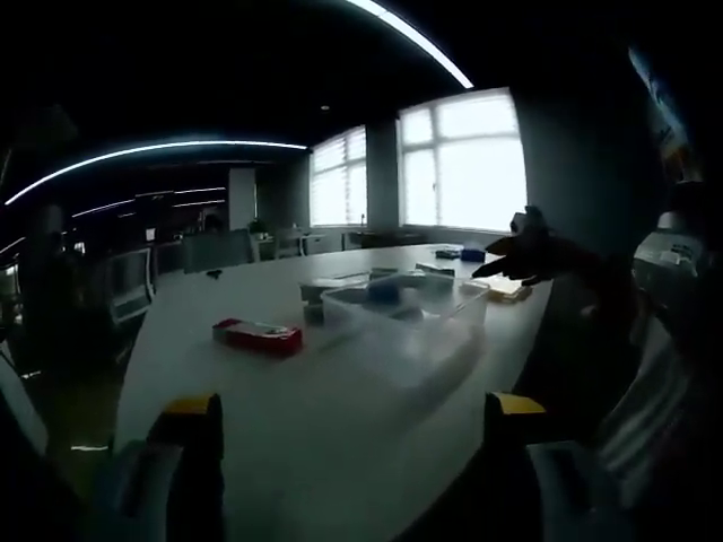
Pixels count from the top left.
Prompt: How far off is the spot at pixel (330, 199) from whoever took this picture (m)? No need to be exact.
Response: Looking through the camera, the spot at pixel (330, 199) is about 4.4m away.

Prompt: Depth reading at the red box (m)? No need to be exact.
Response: From the look of it, the red box is 0.3m from the camera.

